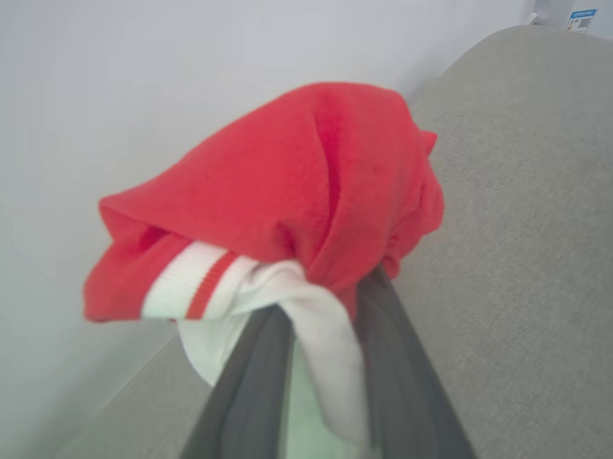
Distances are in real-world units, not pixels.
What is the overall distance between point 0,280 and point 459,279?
1.526ft

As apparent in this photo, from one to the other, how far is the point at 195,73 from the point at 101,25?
0.284 feet

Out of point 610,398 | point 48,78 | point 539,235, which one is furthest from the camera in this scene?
point 539,235

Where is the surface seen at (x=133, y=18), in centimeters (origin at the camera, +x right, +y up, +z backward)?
(-14.9, 18.2, -27.2)

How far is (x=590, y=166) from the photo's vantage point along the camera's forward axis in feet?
1.065

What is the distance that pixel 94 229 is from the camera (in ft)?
1.206

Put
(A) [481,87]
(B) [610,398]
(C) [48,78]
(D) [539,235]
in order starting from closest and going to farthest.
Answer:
(B) [610,398] → (C) [48,78] → (D) [539,235] → (A) [481,87]

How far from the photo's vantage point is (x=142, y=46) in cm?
28.9

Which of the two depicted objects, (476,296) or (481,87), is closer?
(476,296)

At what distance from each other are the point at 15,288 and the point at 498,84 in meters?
0.684

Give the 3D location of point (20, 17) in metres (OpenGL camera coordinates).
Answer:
(-0.213, 0.158, -0.233)

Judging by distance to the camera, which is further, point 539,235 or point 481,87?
point 481,87

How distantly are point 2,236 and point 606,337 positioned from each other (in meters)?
0.558

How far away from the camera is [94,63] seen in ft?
0.908

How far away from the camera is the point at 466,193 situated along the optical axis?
342 millimetres

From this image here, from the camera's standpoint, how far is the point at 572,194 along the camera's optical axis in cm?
31.0

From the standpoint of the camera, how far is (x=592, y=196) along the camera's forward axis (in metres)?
0.303

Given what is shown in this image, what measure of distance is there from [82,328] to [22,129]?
0.895ft

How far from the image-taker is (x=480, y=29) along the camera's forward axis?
55.8cm

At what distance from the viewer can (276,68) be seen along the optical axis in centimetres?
37.5

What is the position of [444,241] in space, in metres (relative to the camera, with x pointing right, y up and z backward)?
(0.143, -0.013, -0.314)

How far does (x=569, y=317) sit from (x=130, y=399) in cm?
41.2

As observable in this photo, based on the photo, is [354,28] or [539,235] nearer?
[539,235]
